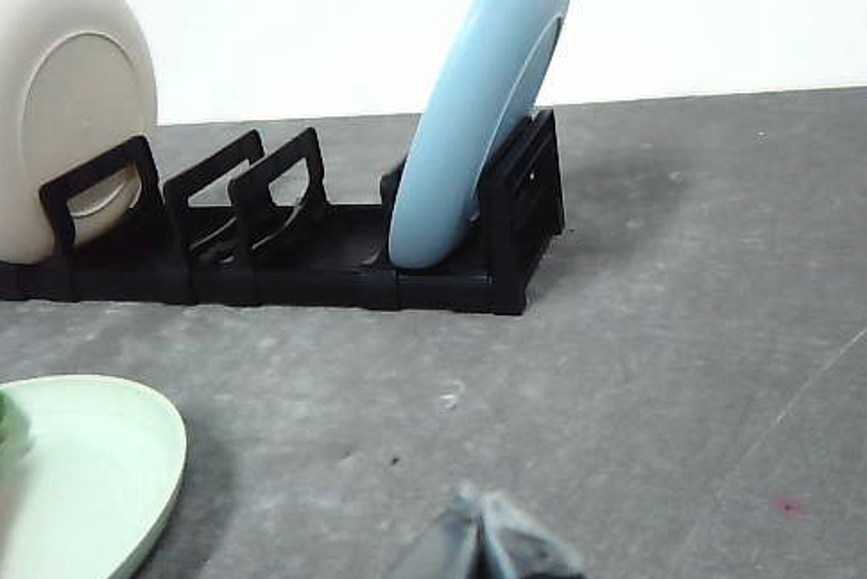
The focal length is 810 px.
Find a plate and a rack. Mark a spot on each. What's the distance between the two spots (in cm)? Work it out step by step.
Plate: at (92, 458), depth ≈ 37.5 cm
Rack: at (255, 250), depth ≈ 48.6 cm
Difference in the image plane ≈ 11.9 cm
Depth difference = 48.6 - 37.5 = 11.1 cm
Total distance = sqrt(difference in the image plane^2 + depth difference^2) = sqrt(11.9^2 + 11.1^2) = 16.3 cm
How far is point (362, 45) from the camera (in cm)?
77.6
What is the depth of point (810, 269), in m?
0.43
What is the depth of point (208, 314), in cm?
49.1
